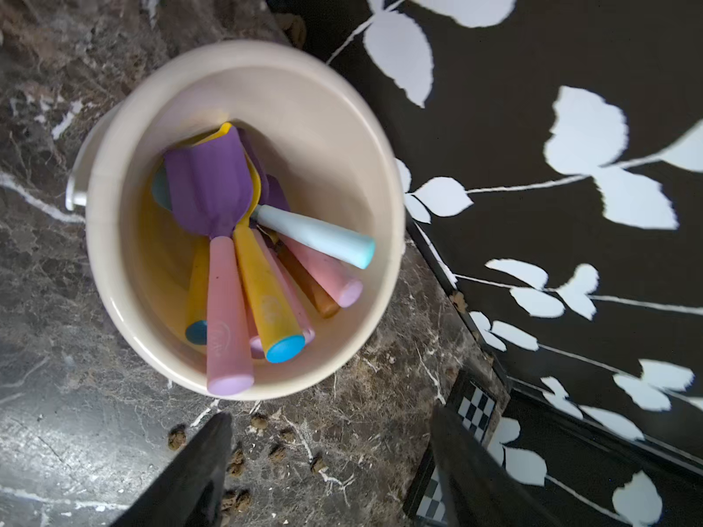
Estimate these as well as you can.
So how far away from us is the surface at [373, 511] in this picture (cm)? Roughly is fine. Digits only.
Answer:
55
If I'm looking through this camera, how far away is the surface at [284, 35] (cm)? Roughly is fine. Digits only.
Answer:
36
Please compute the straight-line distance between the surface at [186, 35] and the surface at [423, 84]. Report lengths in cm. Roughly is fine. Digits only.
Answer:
27
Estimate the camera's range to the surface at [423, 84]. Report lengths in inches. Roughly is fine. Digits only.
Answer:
14
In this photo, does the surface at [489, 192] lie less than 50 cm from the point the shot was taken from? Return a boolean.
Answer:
True
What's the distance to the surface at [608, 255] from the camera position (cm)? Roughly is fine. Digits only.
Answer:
39
